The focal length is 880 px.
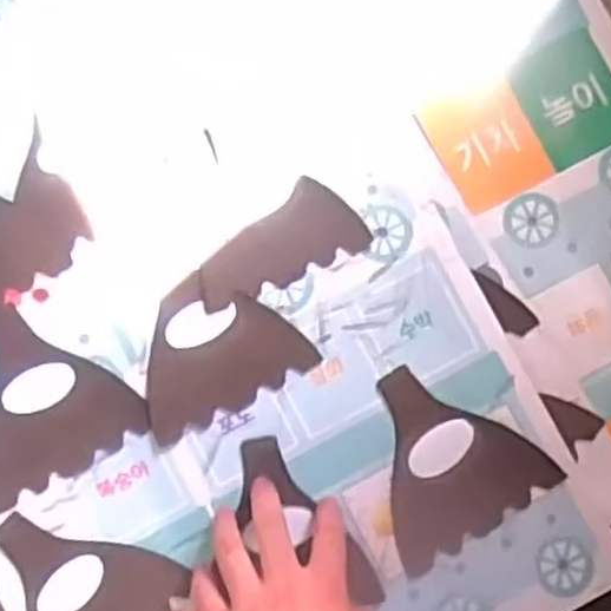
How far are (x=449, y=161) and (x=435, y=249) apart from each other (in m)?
0.066

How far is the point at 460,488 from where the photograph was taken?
23.47 inches

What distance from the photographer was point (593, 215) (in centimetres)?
62.1

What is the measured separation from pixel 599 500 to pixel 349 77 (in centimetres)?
34.1

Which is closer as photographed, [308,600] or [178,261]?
[308,600]

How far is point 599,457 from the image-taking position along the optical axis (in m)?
0.599

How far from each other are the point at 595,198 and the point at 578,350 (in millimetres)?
109

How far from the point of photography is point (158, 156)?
61.7 cm

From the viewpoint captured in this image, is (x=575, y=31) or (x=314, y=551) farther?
(x=575, y=31)

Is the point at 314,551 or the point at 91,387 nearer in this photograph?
the point at 314,551

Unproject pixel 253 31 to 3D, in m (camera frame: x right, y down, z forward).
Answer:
(-0.037, -0.196, 0.631)

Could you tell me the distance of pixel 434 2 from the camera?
638mm

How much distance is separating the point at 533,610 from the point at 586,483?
0.304 ft

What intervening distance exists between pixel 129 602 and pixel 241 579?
0.115m

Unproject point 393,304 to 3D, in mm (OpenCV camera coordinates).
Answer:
(61, 0, 609)

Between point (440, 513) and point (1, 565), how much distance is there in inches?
11.78

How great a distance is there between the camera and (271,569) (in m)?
0.525

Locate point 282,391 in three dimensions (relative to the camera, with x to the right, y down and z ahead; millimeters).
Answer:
(-16, 59, 604)

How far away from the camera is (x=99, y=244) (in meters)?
0.612

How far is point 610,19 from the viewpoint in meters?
0.630

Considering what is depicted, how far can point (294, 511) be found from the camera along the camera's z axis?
1.925 ft
